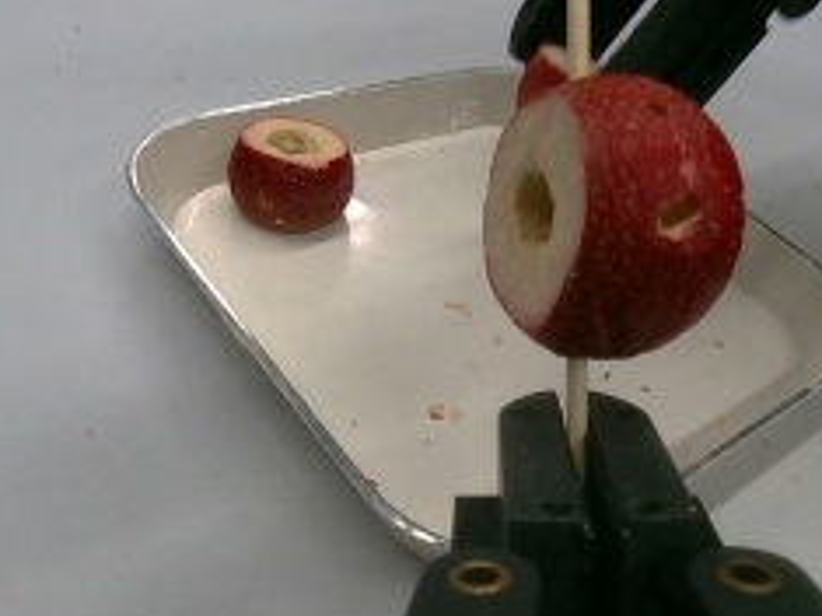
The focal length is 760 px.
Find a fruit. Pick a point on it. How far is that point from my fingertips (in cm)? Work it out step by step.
Where the fingertips would meet: at (555, 456), depth ≈ 11.2 cm
Fruit: at (613, 211), depth ≈ 7.1 cm
Ahead = object depth - fingertip depth = 7.1 - 11.2 = -4.1 cm
Right of the fingertips ≈ 0.2 cm
Down from the fingertips ≈ -2.5 cm
Total distance = √(ahead² + right² + down²) = √((-4.1)² + 0.2² + (-2.5)²) = 4.8 cm
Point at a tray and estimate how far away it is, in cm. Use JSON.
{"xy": [355, 302], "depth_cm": 18.4}
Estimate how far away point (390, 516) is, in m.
0.129
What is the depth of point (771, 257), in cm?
21.8
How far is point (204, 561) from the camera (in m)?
0.135
